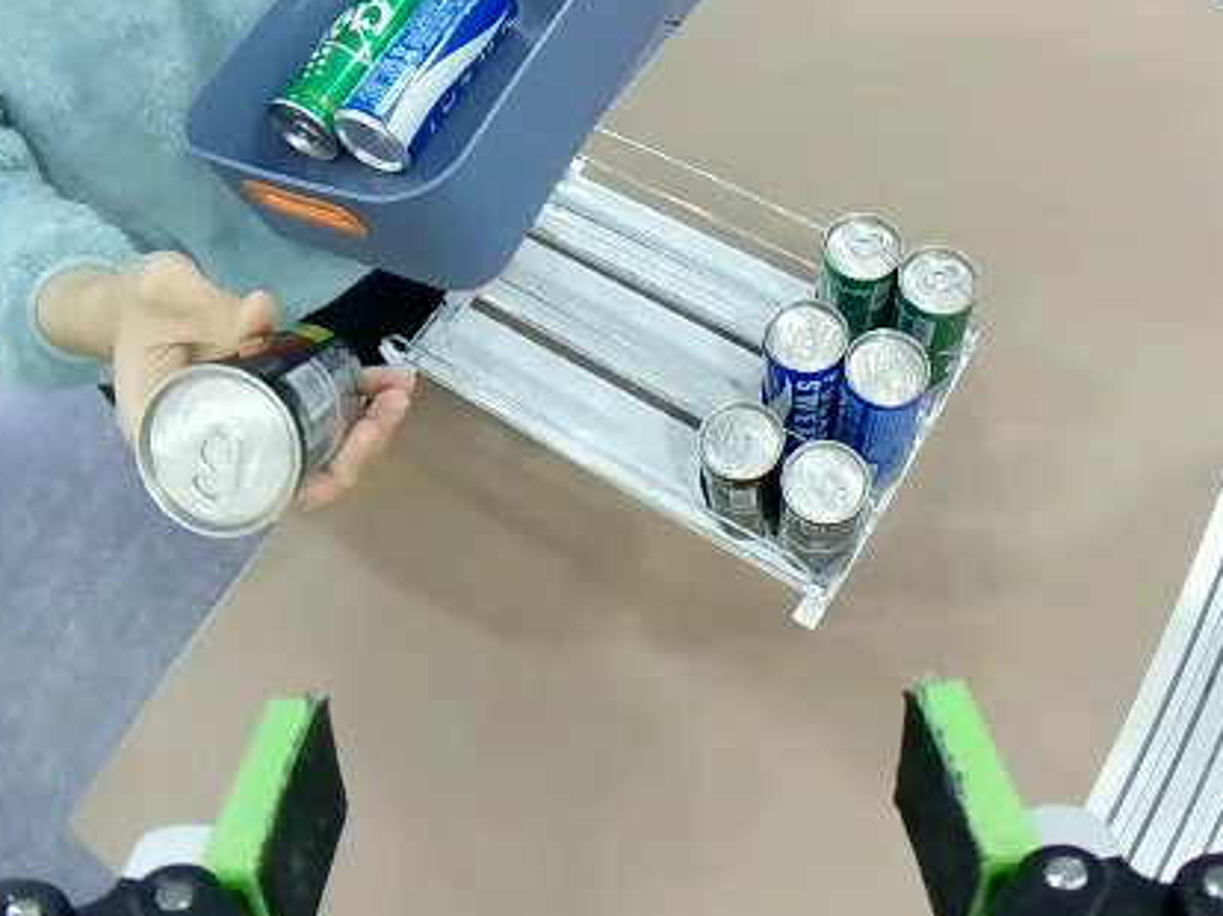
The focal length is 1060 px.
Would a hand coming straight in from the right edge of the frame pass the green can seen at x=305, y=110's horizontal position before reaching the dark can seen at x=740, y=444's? no
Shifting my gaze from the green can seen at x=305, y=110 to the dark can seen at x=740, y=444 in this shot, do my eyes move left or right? right
